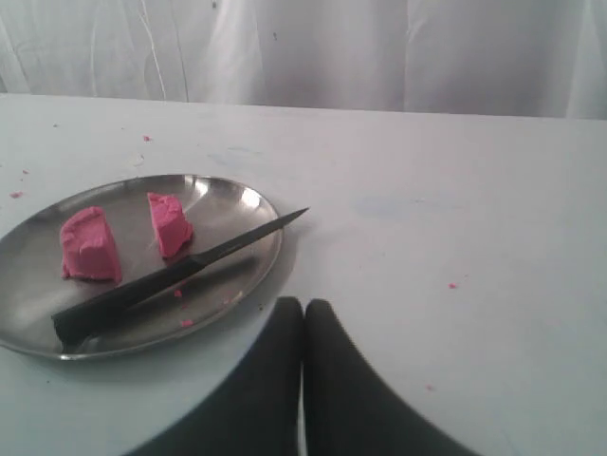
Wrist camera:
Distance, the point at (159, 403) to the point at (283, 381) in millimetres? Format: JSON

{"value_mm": 258}

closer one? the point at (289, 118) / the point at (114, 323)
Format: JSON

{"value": "point at (114, 323)"}

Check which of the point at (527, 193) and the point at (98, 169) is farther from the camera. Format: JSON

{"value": "point at (98, 169)"}

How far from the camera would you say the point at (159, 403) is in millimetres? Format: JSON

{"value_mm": 296}

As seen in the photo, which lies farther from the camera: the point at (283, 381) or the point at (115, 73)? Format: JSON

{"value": "point at (115, 73)"}

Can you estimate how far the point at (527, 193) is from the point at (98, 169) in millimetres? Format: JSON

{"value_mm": 517}

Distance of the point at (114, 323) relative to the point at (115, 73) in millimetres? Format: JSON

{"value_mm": 679}

